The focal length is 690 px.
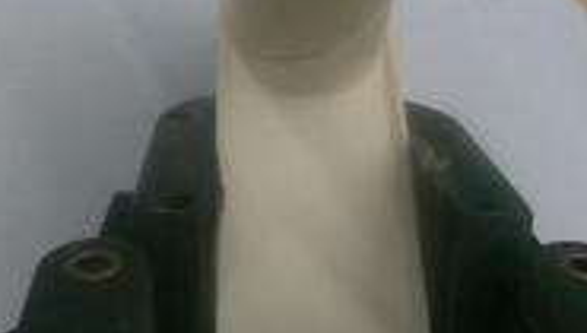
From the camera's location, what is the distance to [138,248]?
0.075 meters

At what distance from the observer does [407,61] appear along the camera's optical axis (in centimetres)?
23.1

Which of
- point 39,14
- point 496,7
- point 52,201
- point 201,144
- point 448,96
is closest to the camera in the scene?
point 201,144

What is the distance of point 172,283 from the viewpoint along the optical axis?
0.259 feet

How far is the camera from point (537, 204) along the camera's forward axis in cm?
22.5

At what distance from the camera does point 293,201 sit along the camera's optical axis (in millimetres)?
91

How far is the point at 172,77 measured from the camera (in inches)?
7.33

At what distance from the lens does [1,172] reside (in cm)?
15.2

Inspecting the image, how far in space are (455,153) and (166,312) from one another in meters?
0.042

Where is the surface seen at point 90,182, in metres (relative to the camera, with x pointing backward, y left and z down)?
(-0.161, 0.048, 0.004)

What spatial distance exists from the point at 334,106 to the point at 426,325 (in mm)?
33

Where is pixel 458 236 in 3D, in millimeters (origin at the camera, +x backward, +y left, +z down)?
(-78, -18, 8)

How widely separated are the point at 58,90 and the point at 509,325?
12.7 cm

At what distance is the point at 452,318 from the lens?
0.267 feet

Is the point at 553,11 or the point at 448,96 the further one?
the point at 553,11

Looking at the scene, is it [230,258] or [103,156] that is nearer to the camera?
[230,258]

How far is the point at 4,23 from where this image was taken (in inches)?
6.71

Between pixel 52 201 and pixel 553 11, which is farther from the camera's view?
pixel 553 11

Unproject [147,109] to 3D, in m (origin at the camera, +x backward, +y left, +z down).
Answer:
(-0.178, 0.038, -0.015)

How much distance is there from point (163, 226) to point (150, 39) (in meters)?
0.122

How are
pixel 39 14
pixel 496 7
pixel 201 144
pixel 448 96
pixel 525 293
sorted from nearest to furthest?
pixel 525 293 < pixel 201 144 < pixel 39 14 < pixel 448 96 < pixel 496 7

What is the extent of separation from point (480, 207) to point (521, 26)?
0.212 m
